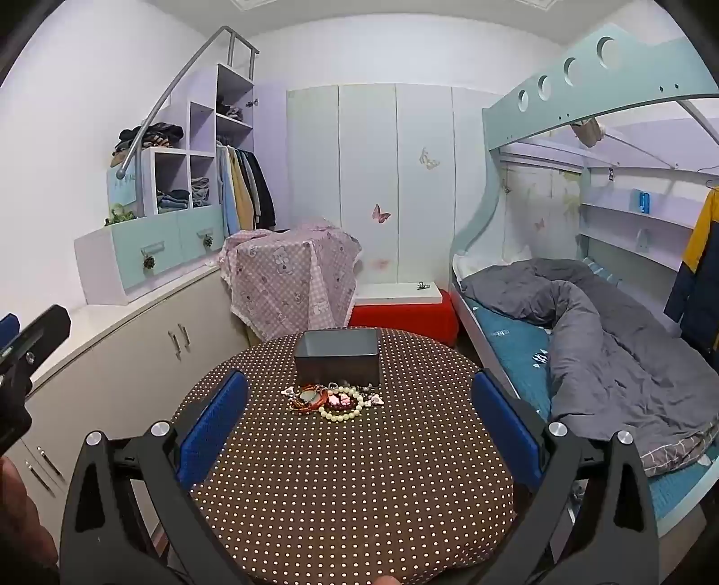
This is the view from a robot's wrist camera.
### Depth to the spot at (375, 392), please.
0.45 m

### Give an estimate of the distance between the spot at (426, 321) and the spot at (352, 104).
1.54 m

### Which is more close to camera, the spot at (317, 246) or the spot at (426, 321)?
the spot at (317, 246)

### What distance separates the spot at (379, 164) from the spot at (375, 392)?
1.65 m

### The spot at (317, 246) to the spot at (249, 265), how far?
0.35 m

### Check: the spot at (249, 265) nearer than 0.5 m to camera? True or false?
false

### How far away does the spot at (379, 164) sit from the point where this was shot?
1.73 m

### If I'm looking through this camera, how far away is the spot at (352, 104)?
1.59 m

